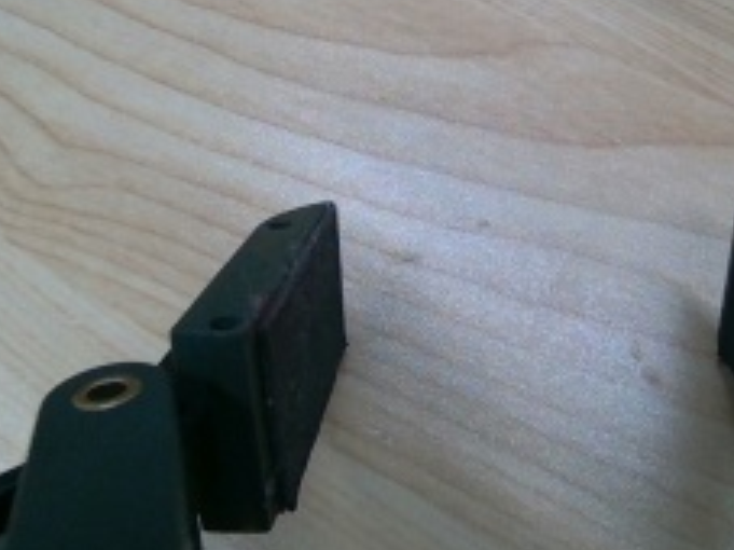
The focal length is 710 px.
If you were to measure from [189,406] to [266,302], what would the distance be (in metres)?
0.012

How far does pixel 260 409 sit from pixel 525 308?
0.179 feet

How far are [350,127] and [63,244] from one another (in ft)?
0.171

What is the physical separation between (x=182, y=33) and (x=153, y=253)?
0.049 meters

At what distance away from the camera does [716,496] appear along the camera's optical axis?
3.70 inches

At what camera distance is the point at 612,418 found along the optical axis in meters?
0.101

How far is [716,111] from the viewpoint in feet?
0.394

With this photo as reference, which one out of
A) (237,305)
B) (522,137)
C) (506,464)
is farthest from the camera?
(522,137)

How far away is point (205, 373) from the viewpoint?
6.8 cm

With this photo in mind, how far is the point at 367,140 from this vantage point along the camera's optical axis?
12.8 centimetres

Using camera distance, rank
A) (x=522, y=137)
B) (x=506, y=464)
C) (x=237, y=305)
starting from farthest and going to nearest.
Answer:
(x=522, y=137) → (x=506, y=464) → (x=237, y=305)

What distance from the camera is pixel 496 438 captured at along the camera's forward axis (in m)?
0.102

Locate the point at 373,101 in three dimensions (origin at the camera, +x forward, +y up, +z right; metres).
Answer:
(0.131, 0.032, 0.002)

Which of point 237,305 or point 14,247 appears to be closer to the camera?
point 237,305

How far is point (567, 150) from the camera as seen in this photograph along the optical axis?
0.397 feet

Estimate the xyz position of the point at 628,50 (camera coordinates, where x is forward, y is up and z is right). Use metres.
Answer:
(0.129, 0.044, 0.051)

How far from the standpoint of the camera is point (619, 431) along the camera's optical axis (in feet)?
0.327

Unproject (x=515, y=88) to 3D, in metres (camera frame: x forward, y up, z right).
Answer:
(0.128, 0.035, 0.028)

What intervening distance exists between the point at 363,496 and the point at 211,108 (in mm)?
76

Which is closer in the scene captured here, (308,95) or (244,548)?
(244,548)

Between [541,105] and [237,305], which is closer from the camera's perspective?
[237,305]

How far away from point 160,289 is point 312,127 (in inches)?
1.51

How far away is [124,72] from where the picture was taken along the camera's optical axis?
142mm
